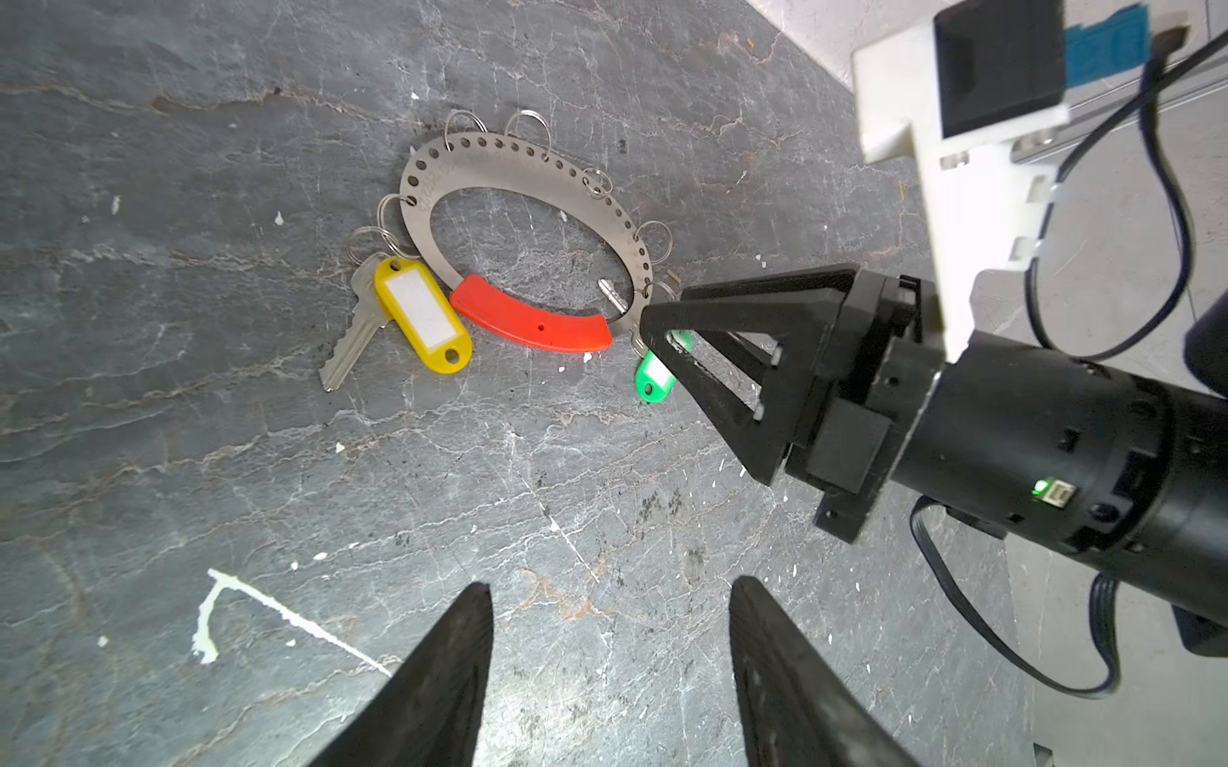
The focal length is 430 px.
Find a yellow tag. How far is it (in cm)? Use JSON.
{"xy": [411, 296], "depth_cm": 17.0}
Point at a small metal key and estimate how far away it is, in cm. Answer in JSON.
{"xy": [368, 317], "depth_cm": 16.4}
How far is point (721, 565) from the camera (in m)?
0.255
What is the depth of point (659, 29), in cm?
28.6
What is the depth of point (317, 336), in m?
0.156
